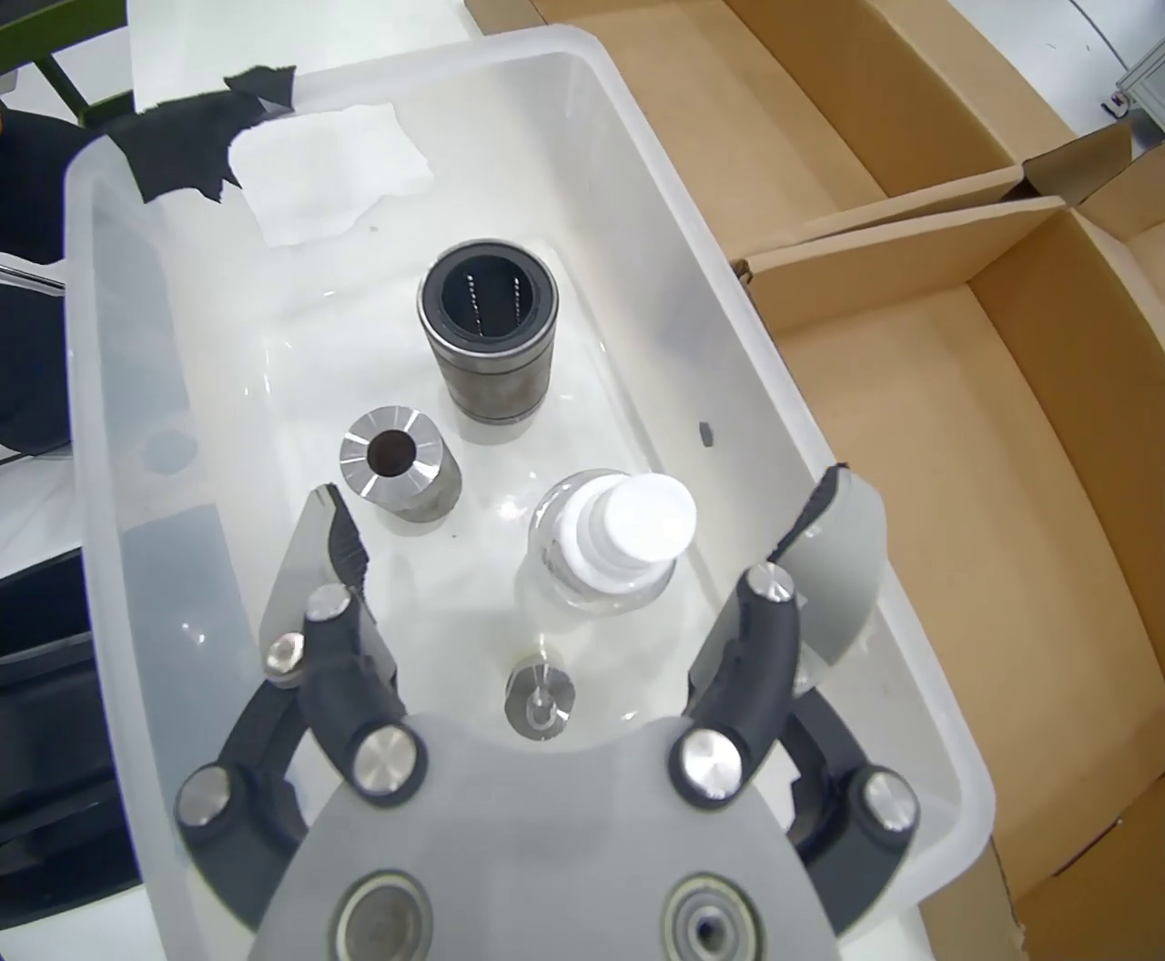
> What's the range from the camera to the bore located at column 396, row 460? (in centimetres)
17.1 cm
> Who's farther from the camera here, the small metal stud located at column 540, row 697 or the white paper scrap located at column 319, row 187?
The white paper scrap
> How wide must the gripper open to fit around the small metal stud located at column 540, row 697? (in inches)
1.0 in
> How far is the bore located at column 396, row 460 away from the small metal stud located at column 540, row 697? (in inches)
4.0 in
